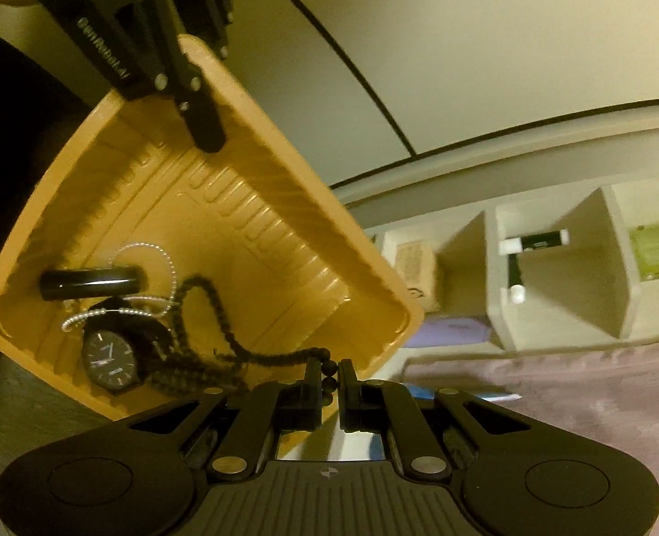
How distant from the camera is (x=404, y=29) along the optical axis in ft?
1.108

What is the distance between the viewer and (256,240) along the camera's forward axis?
25.5 cm

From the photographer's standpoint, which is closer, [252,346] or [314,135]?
[252,346]

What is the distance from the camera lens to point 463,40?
1.070 feet

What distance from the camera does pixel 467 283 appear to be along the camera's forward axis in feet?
1.303

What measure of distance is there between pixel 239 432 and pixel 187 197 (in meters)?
0.196

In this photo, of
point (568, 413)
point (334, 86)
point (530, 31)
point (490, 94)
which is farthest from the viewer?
point (334, 86)

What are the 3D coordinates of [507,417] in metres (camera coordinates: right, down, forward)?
(0.043, 0.035, 0.068)

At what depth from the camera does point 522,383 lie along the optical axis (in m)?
0.276

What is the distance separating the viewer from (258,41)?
392 mm

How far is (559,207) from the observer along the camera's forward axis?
0.940ft

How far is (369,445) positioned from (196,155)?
0.296 metres

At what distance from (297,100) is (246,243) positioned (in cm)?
32.0

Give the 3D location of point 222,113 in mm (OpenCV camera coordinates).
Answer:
(-58, -85, 165)

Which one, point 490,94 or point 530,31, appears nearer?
point 530,31

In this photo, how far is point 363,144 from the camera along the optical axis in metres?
0.511

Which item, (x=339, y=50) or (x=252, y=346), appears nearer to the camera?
(x=252, y=346)

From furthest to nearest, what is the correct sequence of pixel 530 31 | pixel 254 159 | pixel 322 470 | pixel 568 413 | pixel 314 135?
1. pixel 314 135
2. pixel 530 31
3. pixel 568 413
4. pixel 254 159
5. pixel 322 470

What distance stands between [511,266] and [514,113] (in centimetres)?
23.5

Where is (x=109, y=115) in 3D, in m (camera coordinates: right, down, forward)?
(-0.110, -0.079, 0.132)

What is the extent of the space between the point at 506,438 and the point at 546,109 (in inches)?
18.55

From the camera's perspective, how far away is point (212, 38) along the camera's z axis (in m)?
0.141

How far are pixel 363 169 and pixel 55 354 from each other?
1.661 ft
